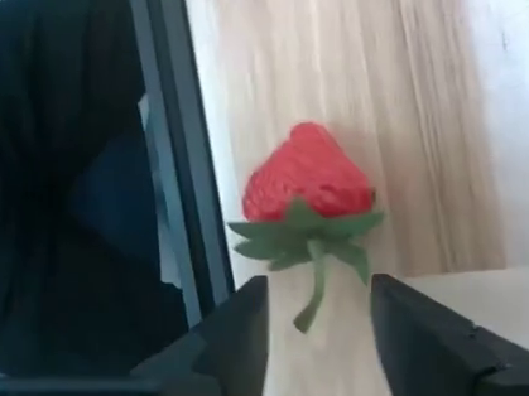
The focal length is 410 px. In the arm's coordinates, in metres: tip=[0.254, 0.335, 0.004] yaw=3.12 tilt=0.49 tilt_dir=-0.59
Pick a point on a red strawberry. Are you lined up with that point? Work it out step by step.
Red strawberry: at (307, 179)
Going straight down, the gripper lands at: (332, 278)
Offset right in the picture ≈ 0.003 m
Offset up in the picture ≈ 0.029 m
Picture right, in the arm's axes = (cos(yaw), sin(yaw)) = (cos(3.12), sin(3.12)) = (-1.000, 0.022)
Picture up, in the arm's axes = (-sin(yaw), cos(yaw)) = (-0.022, -1.000)
Move = offset right * picture right + offset up * picture up = 0.003 * (-1.000, 0.022) + 0.029 * (-0.022, -1.000) = (-0.004, -0.029) m
Goal = tip + move = (0.254, 0.335) + (-0.004, -0.029) = (0.250, 0.306) m
Length of the move = sqrt((-0.004)^2 + (-0.029)^2) = 0.029 m
Lined up (within 0.02 m)? 0.029 >= 0.02, so no
